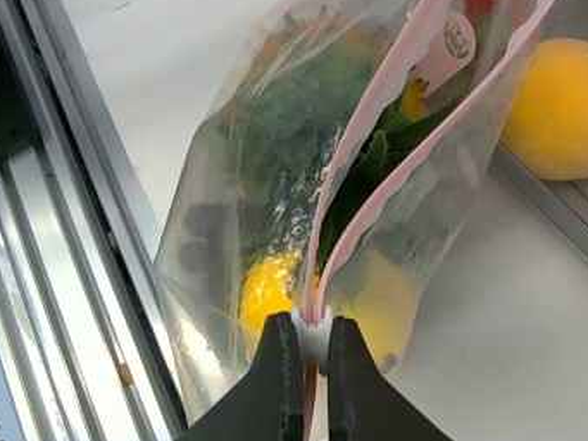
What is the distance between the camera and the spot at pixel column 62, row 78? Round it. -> Roughly 53 centimeters.
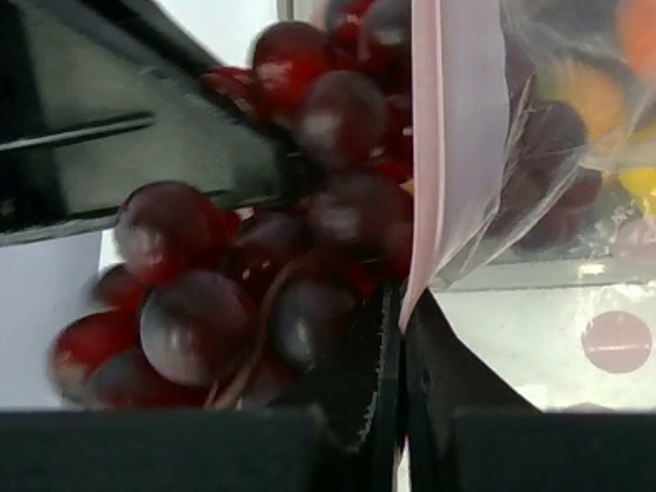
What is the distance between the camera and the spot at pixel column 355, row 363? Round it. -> Roughly 10 centimeters.
